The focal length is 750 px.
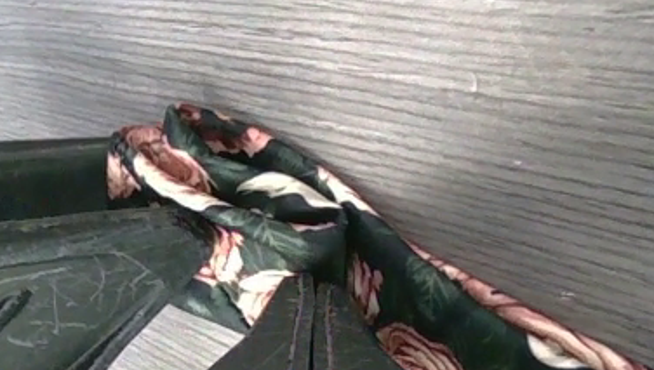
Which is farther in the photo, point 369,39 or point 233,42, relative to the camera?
point 233,42

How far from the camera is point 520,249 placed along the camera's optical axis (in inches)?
4.92

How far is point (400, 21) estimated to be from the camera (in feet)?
0.404

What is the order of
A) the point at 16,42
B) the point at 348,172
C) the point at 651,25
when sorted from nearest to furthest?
the point at 651,25 < the point at 348,172 < the point at 16,42

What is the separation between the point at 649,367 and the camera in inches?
4.63

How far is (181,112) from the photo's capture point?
0.162m

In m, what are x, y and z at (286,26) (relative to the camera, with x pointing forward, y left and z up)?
(0.140, 0.008, 0.029)

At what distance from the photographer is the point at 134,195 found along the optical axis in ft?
0.532

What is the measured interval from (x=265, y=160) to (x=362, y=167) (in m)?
0.023

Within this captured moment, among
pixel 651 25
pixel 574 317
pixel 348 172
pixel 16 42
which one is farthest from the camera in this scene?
pixel 16 42

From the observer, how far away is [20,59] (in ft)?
0.678

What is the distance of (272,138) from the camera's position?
6.00 inches

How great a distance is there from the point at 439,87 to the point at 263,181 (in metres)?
0.043

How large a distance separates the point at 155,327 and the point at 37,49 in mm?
84

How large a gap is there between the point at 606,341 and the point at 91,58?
0.133 m

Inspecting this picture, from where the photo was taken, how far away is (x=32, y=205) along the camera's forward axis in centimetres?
16.4

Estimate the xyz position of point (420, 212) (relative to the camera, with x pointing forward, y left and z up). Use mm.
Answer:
(136, -17, -5)

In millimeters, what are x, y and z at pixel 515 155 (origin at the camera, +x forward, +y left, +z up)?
(119, -30, 5)

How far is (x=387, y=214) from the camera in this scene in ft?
0.463

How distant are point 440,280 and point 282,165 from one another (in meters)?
0.039

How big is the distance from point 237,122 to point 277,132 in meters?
0.010

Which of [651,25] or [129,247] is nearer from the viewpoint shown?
[651,25]

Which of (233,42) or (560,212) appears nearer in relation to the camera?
(560,212)
